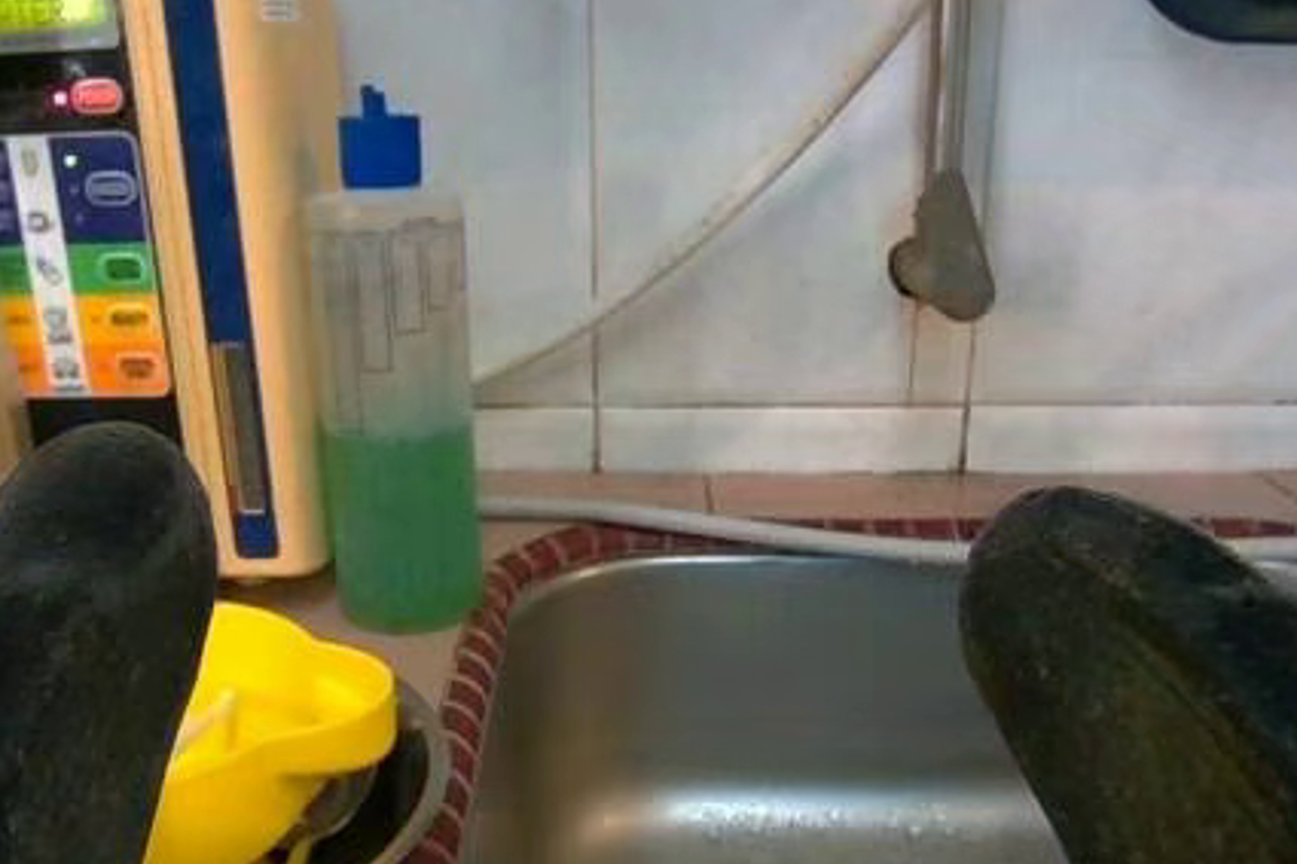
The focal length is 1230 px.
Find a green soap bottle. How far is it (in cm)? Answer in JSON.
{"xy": [389, 239], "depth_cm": 44.2}
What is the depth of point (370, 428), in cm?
46.3
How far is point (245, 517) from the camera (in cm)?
48.9
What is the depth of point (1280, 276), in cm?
60.1
